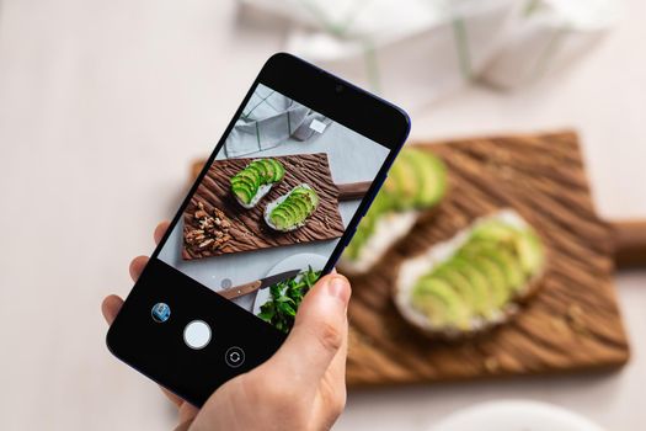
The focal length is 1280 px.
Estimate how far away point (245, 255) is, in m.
0.609
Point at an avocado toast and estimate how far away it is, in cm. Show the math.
Pixel: (471, 277)
Edges: (402, 315), (539, 239)
Size in the image = √((539 - 402)² + (315 - 239)²) = 157 px
True size ≈ 10.2 cm
Depth = focal length × true size / size in the image = 1280 × 10.2 / 157 = 83.2 cm
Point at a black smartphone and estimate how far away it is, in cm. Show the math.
Pixel: (257, 228)
Edges: (156, 381), (353, 88)
Size in the image = √((353 - 156)² + (381 - 88)²) = 353 px
True size ≈ 16.8 cm
Depth = focal length × true size / size in the image = 1280 × 16.8 / 353 = 60.9 cm
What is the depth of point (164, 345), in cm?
59.7
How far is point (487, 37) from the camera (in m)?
0.938
